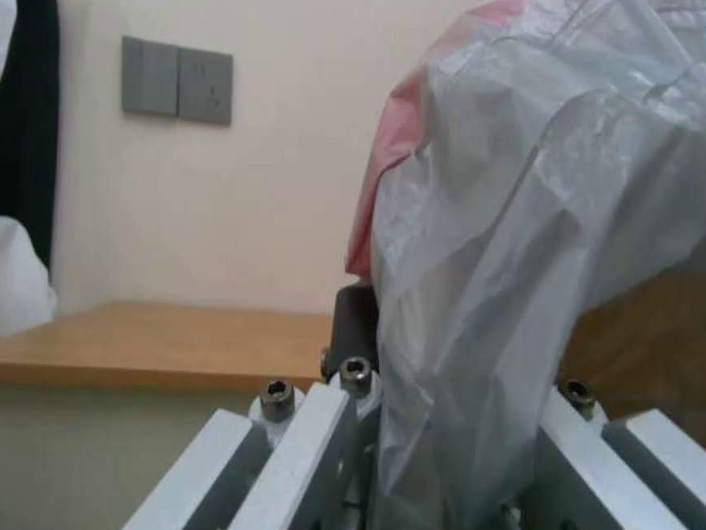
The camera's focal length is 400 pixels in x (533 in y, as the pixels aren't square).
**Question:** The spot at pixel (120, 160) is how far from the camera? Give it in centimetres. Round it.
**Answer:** 65 cm

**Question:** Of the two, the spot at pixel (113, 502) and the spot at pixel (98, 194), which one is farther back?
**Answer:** The spot at pixel (98, 194)

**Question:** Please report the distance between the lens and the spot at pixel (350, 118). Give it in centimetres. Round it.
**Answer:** 71 cm

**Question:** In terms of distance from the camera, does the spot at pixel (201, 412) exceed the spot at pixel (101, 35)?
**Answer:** No

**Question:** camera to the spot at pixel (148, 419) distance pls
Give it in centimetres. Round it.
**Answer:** 36 cm

